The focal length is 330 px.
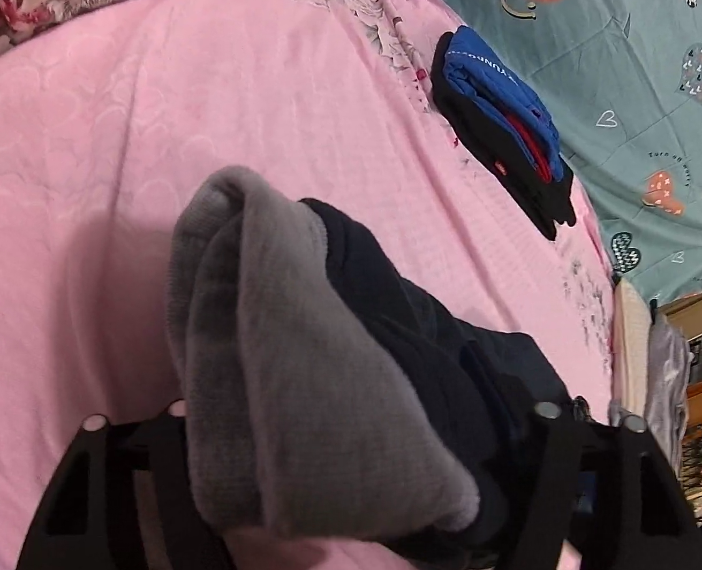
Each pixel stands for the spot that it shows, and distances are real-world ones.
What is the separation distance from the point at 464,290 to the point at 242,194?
0.636 feet

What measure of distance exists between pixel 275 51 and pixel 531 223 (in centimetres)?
36.5

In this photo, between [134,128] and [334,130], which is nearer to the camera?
[134,128]

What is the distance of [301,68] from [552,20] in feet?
1.684

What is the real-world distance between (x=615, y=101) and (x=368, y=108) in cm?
57.1

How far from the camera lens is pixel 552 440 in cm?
6.2

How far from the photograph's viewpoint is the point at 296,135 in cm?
18.1

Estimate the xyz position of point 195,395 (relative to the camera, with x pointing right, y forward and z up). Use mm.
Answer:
(-39, 72, -28)

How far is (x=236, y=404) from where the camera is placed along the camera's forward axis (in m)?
0.071

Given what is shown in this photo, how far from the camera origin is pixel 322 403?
0.206ft

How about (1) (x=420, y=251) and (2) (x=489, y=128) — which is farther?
(2) (x=489, y=128)

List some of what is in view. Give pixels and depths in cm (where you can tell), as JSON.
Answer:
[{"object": "bed", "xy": [96, 158], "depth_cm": 10.1}, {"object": "teal sheet", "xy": [631, 25]}, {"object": "pants", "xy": [364, 346]}]

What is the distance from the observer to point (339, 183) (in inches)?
7.53

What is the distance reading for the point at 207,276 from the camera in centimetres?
8.6

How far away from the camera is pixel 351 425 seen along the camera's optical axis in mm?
60

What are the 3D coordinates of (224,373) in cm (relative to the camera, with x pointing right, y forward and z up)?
(-3.2, 7.6, -2.2)

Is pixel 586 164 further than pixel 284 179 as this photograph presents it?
Yes

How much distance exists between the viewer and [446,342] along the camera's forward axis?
0.172 m
